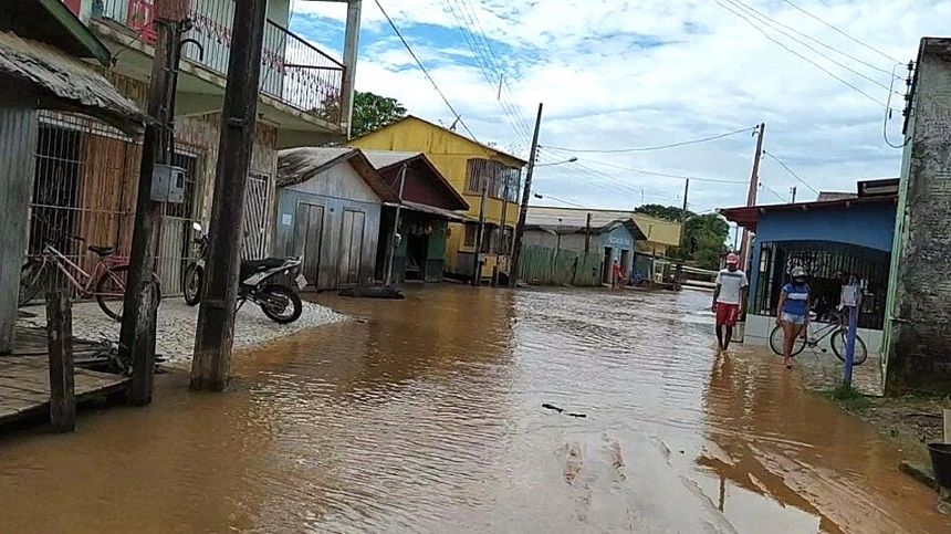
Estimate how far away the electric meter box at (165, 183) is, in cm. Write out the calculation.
Edge pixels: (167, 164), (167, 203)
Real size ≈ 31.4 cm
Size in the image = 203 − 164 = 39 px
Focal length ≈ 850 px
Distance from the camera = focal length × real size / size in the image = 850 × 31.4 / 39 = 684.4 cm
